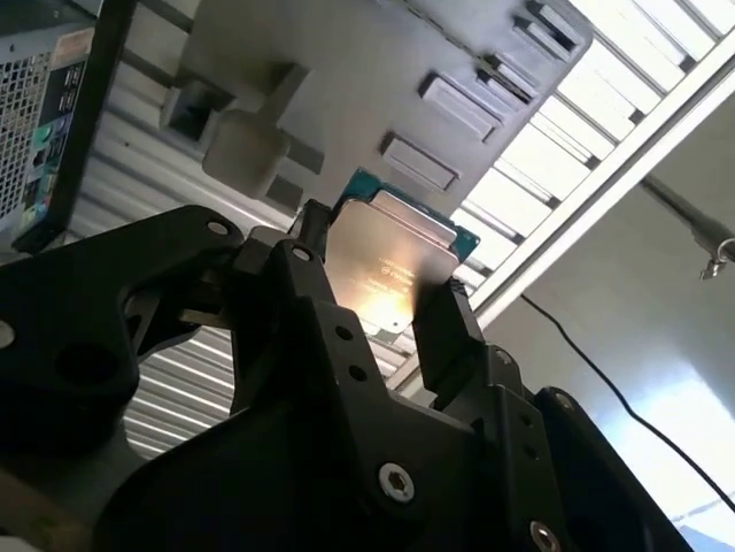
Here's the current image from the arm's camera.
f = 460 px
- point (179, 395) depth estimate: 0.495 meters
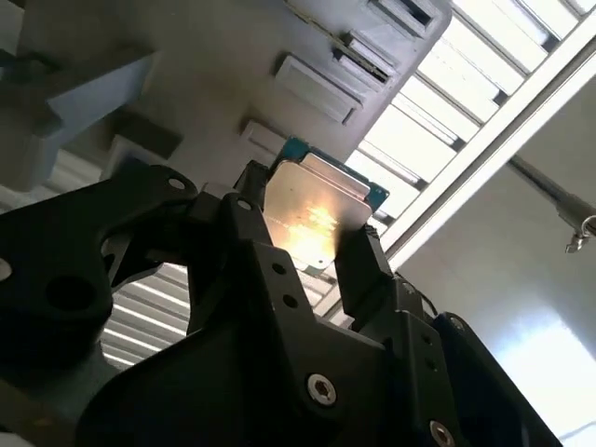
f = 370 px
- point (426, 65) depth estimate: 0.241 meters
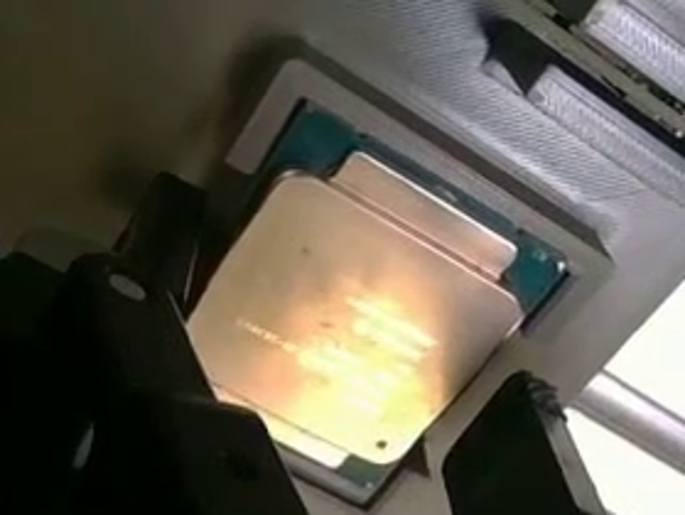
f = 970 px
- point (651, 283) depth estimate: 0.160 meters
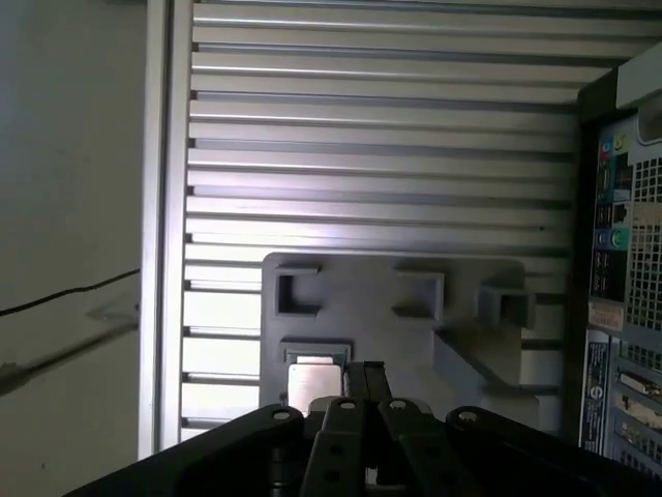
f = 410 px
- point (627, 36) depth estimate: 0.335 meters
